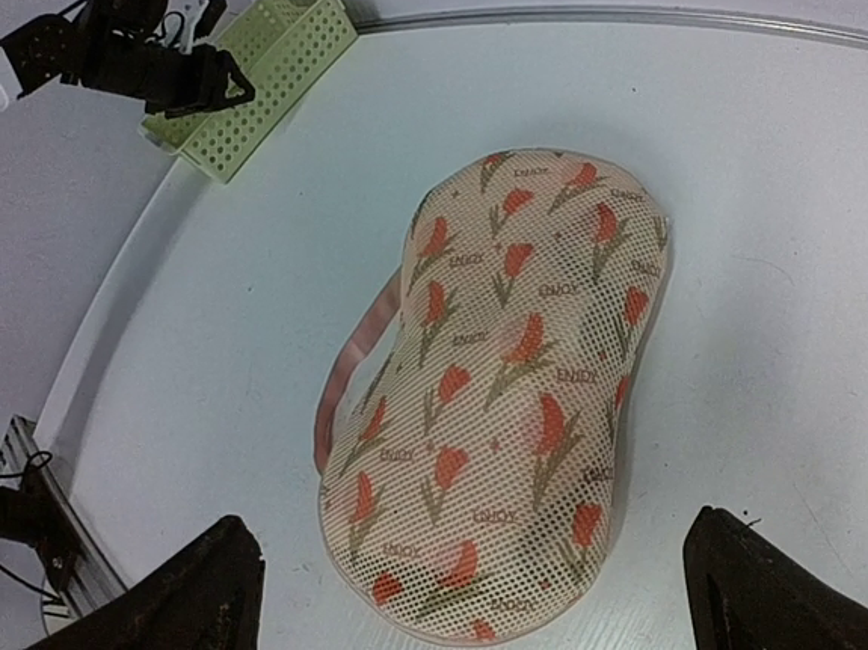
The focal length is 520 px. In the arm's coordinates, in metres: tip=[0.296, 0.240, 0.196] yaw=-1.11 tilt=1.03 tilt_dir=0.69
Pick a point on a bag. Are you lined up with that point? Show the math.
Bag: pixel (468, 468)
Where the gripper would land if lowered vertically: (597, 552)
Gap right in the picture: about -0.059 m
Gap up in the picture: about 0.046 m
Picture right, in the arm's axes = (cos(yaw), sin(yaw)) = (cos(-1.11), sin(-1.11)) = (0.445, -0.896)
Picture up, in the arm's axes = (-sin(yaw), cos(yaw)) = (0.896, 0.445)
Move = gap right * picture right + gap up * picture up = -0.059 * (0.445, -0.896) + 0.046 * (0.896, 0.445) = (0.015, 0.073) m
Target = tip + move = (0.296, 0.240) + (0.015, 0.073) = (0.311, 0.313) m
Distance to move = sqrt(0.015^2 + 0.073^2) = 0.075 m
Lined up (within 0.02 m)? 0.075 >= 0.02, so no
